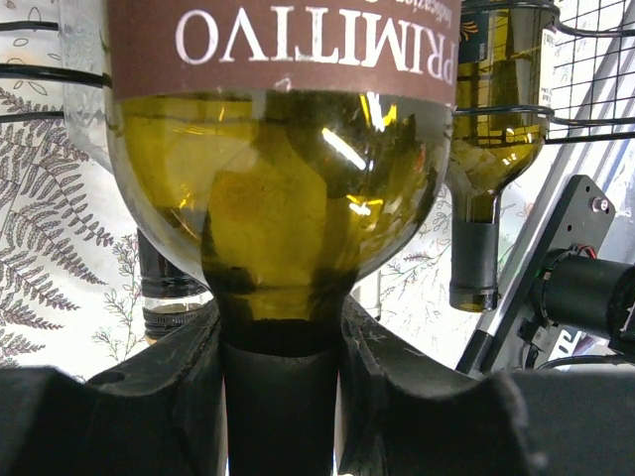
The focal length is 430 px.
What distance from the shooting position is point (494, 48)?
0.770ft

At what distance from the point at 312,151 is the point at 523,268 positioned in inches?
14.13

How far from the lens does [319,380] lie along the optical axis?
101 millimetres

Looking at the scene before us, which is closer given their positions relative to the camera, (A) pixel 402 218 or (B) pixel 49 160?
(A) pixel 402 218

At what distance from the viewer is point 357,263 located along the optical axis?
0.091 meters

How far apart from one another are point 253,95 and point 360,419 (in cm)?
6.8

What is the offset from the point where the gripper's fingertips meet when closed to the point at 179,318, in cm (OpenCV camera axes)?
(-4.8, 1.4, 2.8)

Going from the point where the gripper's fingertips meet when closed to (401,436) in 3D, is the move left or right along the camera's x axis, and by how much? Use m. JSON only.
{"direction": "right", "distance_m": 0.023}

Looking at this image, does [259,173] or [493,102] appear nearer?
[259,173]

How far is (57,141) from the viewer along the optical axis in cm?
20.3

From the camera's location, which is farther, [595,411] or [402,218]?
[402,218]

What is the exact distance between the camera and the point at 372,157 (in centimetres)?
8.0

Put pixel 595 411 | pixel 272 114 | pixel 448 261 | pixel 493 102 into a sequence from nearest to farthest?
pixel 595 411 < pixel 272 114 < pixel 493 102 < pixel 448 261

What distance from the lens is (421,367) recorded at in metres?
0.078

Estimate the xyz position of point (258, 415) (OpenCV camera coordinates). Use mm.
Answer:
(-14, 42, 99)

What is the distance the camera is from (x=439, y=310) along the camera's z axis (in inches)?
13.47

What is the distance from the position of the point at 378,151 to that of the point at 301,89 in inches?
0.76

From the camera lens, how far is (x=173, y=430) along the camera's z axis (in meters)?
0.059

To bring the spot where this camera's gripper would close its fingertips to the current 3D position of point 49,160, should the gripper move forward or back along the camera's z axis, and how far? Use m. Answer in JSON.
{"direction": "forward", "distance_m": 0.054}

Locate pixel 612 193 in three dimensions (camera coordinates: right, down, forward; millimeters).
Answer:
(287, -43, 429)

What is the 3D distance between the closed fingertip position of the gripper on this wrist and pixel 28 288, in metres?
0.147

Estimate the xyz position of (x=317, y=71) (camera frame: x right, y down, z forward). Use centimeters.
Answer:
(0.0, -2.7, 6.9)

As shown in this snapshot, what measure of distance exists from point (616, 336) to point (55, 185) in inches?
14.91

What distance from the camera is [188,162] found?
7.5 centimetres

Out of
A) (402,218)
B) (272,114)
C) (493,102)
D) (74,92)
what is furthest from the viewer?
(493,102)

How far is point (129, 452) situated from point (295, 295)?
47 mm

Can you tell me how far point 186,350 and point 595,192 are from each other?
43.1cm
